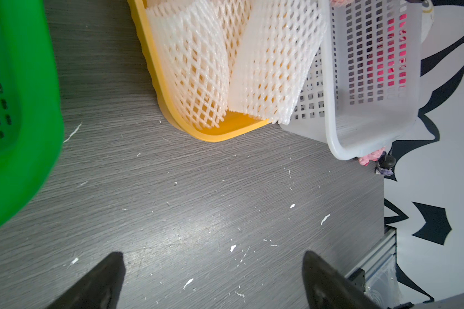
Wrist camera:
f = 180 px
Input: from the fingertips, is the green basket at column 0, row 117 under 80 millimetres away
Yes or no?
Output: No.
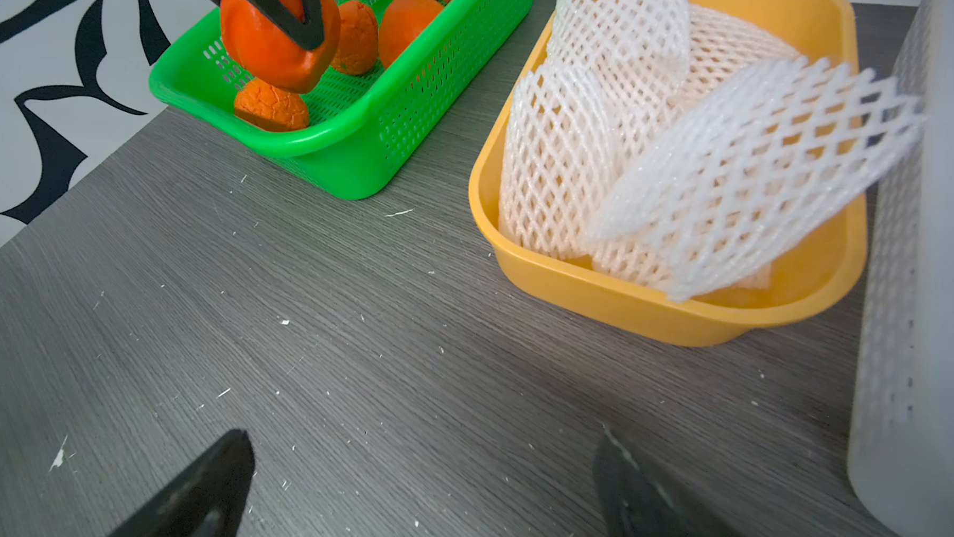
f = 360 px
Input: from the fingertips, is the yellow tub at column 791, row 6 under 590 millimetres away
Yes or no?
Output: Yes.
